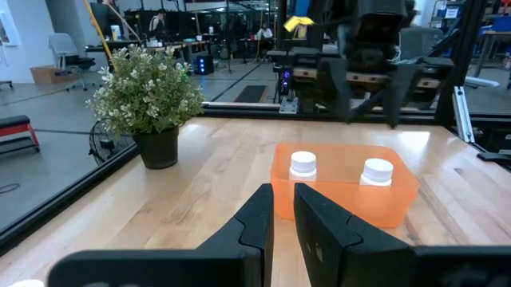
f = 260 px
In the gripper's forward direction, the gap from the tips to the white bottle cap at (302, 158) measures 240 mm.
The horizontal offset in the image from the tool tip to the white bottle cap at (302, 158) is 51 mm right.
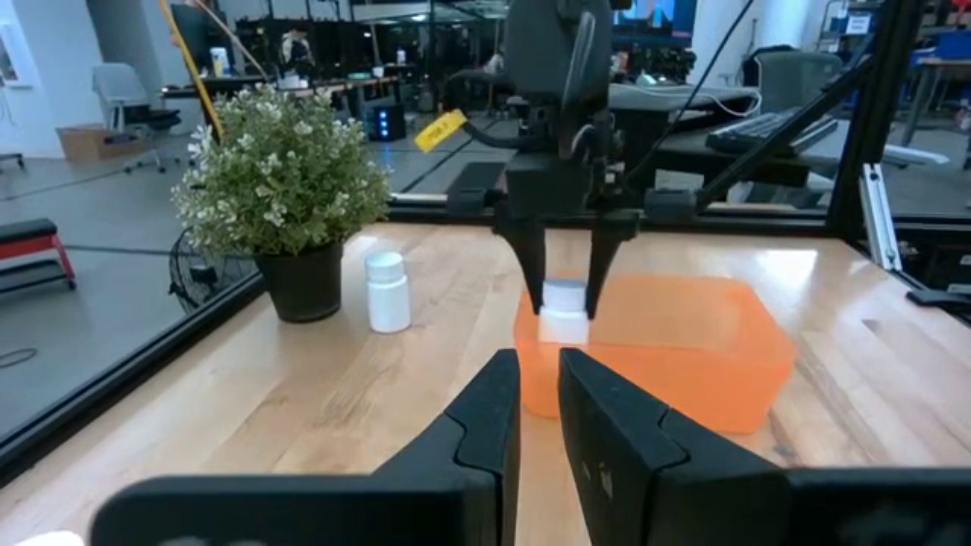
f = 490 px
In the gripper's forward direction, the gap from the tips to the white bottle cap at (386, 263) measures 325 mm.
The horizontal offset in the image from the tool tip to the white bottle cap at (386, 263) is 105 mm left.
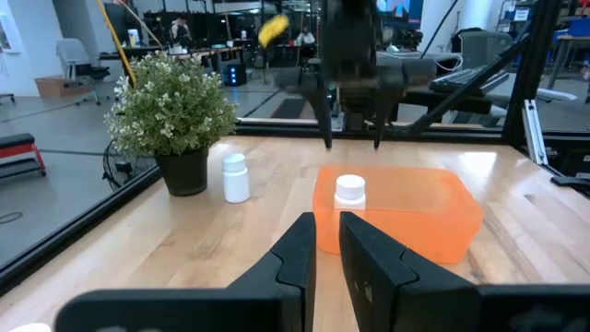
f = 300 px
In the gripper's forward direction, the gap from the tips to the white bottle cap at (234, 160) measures 325 mm.
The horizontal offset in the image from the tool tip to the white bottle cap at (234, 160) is 105 mm left.
